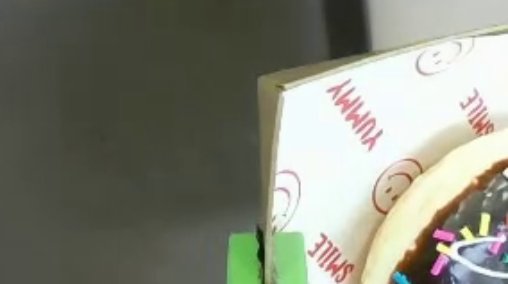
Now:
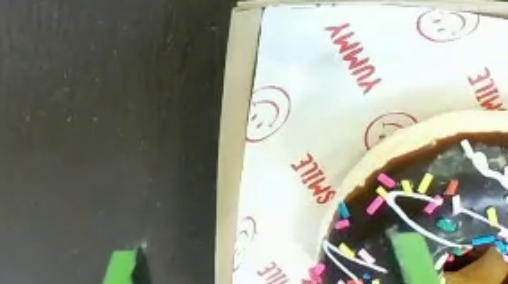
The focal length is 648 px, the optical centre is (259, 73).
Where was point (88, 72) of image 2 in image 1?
out of view
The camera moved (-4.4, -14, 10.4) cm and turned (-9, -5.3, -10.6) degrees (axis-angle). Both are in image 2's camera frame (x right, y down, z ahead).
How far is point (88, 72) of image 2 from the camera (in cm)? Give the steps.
Same point in image 1: out of view, so can't triangulate
Depth by eye ≈ 19.8 cm
